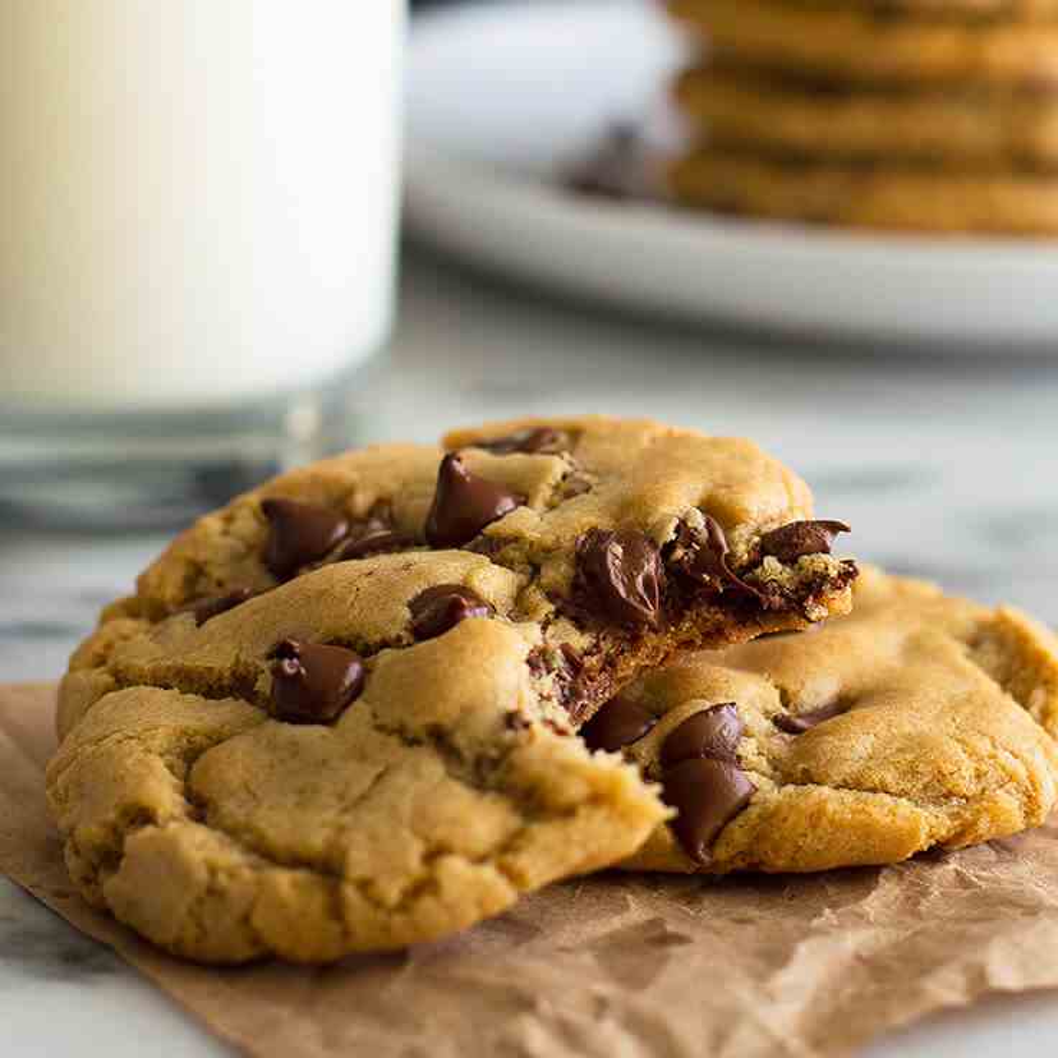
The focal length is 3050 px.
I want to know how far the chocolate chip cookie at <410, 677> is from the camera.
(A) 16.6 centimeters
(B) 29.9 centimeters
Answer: (B) 29.9 centimeters
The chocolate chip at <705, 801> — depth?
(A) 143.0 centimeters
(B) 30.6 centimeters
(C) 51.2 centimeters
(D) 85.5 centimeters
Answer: (B) 30.6 centimeters
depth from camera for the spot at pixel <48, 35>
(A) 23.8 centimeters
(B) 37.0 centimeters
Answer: (B) 37.0 centimeters
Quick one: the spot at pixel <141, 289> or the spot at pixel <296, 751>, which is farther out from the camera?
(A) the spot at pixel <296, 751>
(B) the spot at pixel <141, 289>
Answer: (B) the spot at pixel <141, 289>
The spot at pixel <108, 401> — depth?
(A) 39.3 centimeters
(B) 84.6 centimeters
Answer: (A) 39.3 centimeters
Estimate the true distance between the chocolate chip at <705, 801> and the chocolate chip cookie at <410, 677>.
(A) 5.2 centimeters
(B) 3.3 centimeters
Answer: (B) 3.3 centimeters
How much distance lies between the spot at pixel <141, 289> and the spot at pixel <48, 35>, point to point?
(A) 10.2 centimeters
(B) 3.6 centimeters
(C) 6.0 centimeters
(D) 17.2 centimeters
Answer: (B) 3.6 centimeters
